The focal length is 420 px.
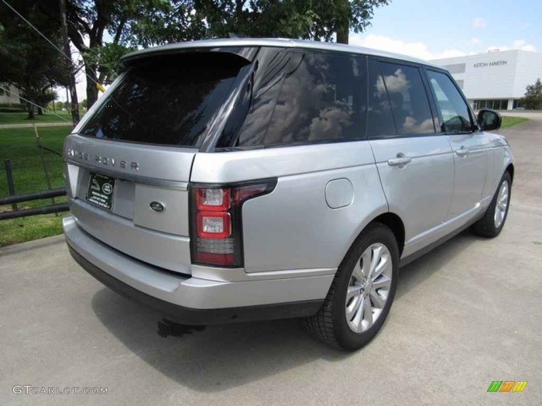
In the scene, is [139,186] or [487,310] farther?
[487,310]

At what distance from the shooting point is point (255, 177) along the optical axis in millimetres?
2066

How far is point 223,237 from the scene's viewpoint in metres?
2.05

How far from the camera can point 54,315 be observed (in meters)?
3.24

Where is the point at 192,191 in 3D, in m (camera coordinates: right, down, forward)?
(-0.38, -0.06, 2.02)

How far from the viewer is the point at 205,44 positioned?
7.75ft

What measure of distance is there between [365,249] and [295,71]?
1186mm

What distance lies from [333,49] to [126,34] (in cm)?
724

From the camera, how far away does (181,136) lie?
2230mm

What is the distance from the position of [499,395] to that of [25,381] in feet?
9.18

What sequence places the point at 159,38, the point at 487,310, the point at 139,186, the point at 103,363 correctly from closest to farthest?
1. the point at 139,186
2. the point at 103,363
3. the point at 487,310
4. the point at 159,38

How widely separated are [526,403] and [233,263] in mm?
1844

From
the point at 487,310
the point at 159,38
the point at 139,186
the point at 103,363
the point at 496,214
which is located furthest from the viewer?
the point at 159,38

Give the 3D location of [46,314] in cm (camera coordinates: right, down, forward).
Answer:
(-176, 88, 327)

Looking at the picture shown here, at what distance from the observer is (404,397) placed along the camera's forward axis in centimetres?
238

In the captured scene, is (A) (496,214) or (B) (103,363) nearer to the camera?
(B) (103,363)

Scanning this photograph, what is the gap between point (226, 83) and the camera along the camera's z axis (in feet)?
7.48

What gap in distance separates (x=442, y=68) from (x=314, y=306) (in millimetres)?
2994

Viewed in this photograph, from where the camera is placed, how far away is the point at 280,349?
111 inches

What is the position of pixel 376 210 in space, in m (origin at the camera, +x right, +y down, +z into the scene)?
(0.66, 0.05, 2.62)

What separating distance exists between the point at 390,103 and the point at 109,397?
105 inches

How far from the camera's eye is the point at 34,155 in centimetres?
1274

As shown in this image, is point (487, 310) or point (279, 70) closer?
point (279, 70)
